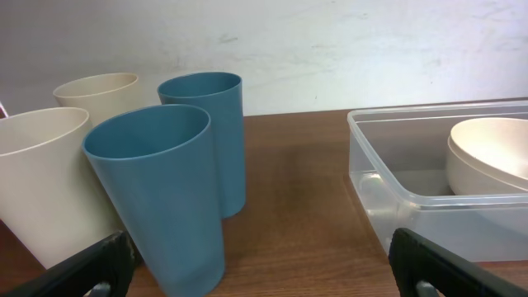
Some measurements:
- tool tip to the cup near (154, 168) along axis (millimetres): 77
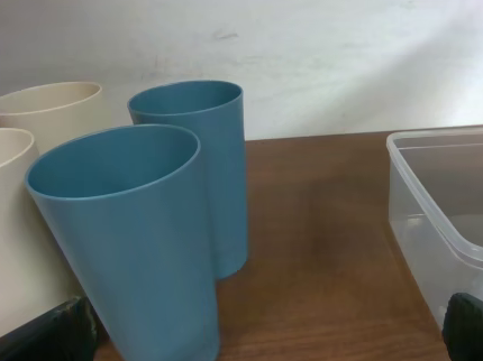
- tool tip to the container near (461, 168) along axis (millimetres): 278
